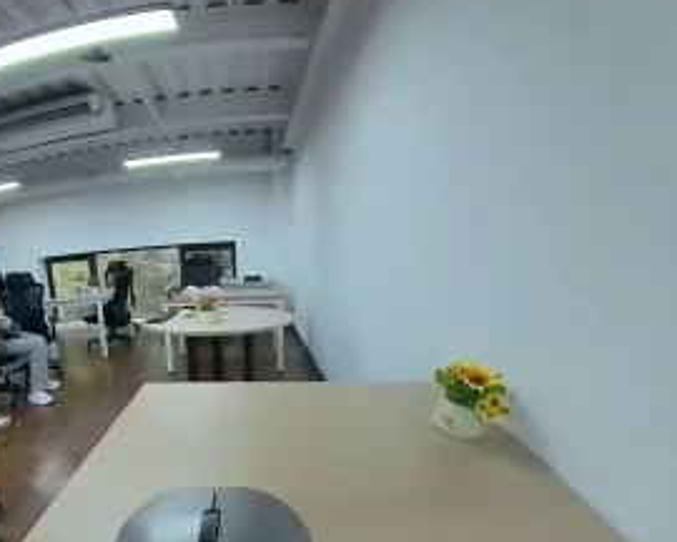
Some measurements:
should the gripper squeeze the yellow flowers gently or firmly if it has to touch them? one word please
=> gently
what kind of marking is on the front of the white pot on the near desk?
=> a small dark squiggle, maybe lettering
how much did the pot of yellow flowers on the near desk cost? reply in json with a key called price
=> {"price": "can't tell from the photo"}
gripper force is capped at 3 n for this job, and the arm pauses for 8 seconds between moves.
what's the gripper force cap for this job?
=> 3 n
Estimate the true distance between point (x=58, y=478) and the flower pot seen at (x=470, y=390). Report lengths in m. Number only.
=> 2.22
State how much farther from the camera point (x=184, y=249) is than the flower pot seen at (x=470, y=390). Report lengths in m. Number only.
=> 5.49
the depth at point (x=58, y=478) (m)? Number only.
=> 1.55
